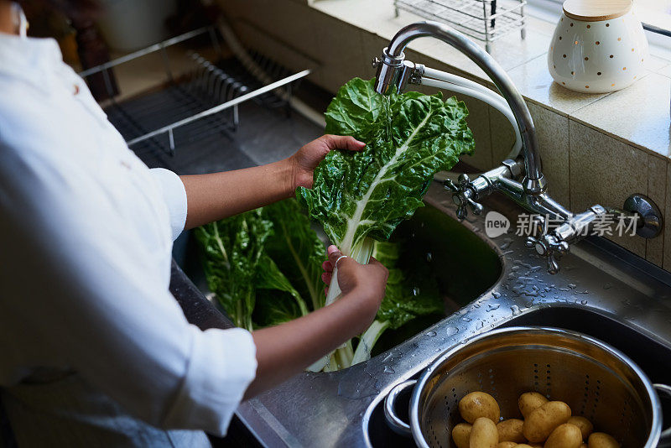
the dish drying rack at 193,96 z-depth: 166.6 centimeters.
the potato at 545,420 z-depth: 105.6 centimeters.
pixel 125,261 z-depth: 83.8 centimeters.
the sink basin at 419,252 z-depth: 137.7 centimeters.
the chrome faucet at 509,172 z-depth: 119.3 centimeters.
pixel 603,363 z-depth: 106.0 centimeters.
